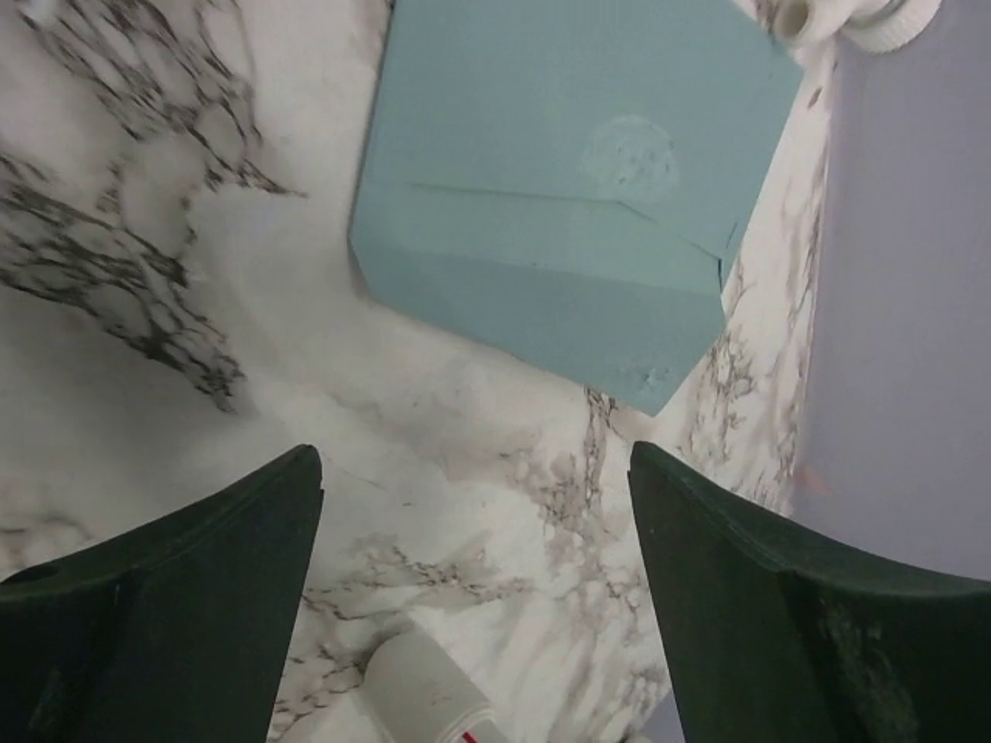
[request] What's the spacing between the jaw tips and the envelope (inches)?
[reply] 4.3
